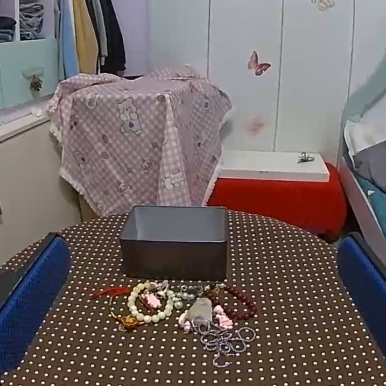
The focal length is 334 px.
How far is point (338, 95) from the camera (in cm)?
170.3
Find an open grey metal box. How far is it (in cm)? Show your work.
Location: (174, 248)
Edge pixels: (119, 241), (227, 244)
Size in pixels = √((227 − 119)² + (244 − 241)²) = 108 px
Physical size ≈ 14.0 cm
Depth = focal length × physical size / size in pixels = 334 × 14.0 / 108 = 43.3 cm
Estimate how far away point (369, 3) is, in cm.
151.6
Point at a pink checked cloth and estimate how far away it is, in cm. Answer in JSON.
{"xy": [139, 136], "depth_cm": 117.2}
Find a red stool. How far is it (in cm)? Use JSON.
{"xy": [279, 196], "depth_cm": 156.1}
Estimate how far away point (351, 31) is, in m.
1.59
